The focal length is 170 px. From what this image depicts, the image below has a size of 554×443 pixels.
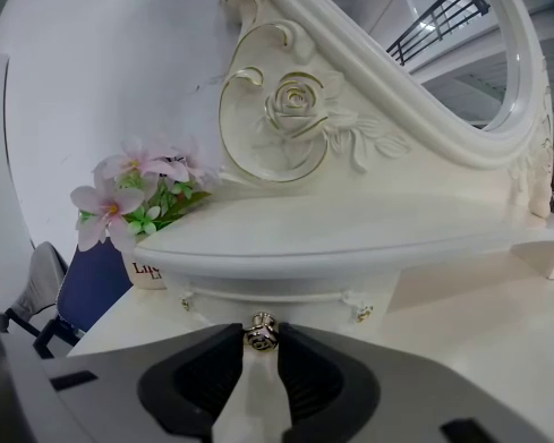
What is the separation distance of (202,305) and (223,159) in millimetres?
159

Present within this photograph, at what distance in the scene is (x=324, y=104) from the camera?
0.525ft

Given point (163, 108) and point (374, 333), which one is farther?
point (163, 108)

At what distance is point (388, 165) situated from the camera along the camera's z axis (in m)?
0.182

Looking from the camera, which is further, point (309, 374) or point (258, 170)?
point (258, 170)

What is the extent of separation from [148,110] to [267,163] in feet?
0.710

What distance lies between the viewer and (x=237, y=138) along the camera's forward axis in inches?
7.16

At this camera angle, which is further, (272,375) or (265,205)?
(265,205)

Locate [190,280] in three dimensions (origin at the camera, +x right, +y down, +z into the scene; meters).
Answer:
(-0.059, 0.040, 0.105)

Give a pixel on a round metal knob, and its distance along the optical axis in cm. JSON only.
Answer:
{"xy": [258, 333], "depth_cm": 9.6}

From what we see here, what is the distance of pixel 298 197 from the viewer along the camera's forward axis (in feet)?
0.623

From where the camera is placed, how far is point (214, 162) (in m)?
0.196

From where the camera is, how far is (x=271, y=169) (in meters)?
0.192

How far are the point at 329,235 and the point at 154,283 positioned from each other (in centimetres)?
21.3

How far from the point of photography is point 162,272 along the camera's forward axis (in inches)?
4.28

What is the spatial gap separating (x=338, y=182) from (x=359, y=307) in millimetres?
134

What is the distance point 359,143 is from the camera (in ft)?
0.581

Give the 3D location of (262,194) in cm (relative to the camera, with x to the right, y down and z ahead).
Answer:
(-1.7, -3.2, 20.2)
